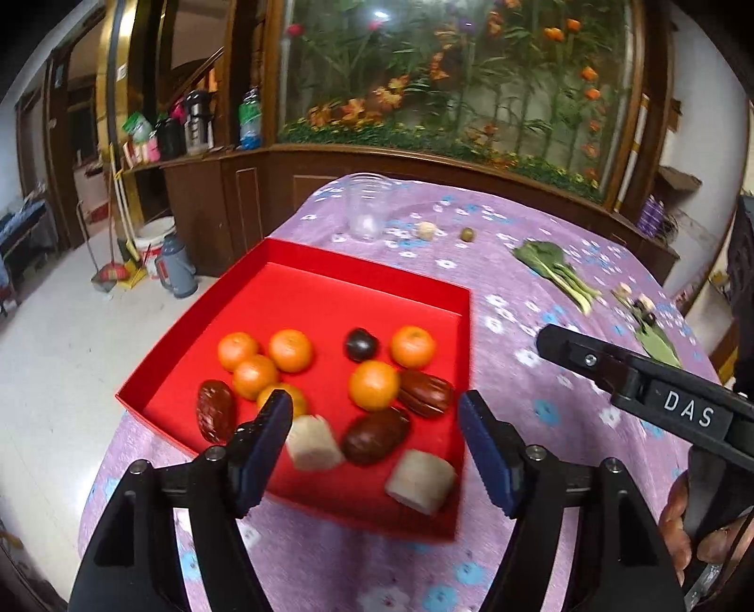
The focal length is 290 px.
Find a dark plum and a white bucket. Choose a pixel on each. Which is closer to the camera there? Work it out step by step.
Dark plum: pixel (360, 344), depth ≈ 22.7 cm
White bucket: pixel (155, 234), depth ≈ 131.7 cm
Compare the depths: 22.7 < 131.7
Closer: dark plum
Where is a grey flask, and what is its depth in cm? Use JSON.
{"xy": [175, 266], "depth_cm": 126.2}
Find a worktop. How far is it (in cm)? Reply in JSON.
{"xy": [511, 270], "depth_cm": 39.2}
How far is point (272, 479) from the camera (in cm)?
15.5
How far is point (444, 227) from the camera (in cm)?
47.8
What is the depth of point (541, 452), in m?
0.071
